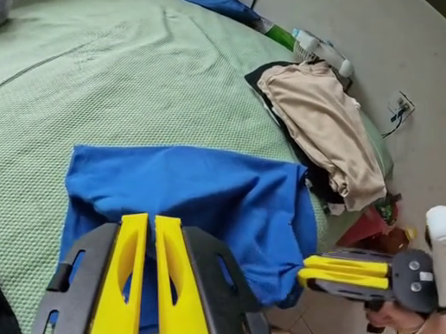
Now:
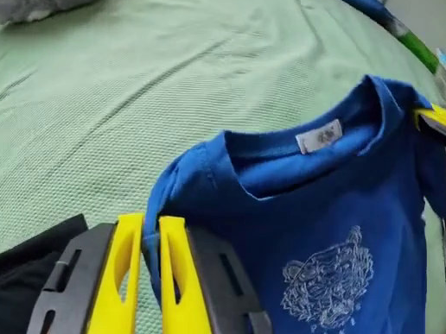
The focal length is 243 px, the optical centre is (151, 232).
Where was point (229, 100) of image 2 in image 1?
[77, 74]
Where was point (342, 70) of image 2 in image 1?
[183, 50]
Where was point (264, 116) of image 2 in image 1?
[102, 80]
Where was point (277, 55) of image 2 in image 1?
[126, 47]
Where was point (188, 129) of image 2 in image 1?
[42, 93]
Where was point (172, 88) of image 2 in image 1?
[38, 73]
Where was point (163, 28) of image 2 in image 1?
[45, 39]
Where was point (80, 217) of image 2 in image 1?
out of view
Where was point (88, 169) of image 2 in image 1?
out of view
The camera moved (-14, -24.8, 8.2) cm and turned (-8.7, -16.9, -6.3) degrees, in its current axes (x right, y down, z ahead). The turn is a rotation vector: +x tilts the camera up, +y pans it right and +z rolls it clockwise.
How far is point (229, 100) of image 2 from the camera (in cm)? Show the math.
Match in image 1: (77, 74)
Lens distortion: too large to triangulate
Depth by eye ≈ 42.2 cm
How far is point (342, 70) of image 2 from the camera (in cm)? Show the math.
Match in image 1: (183, 50)
Lens distortion: too large to triangulate
Depth by eye ≈ 42.4 cm
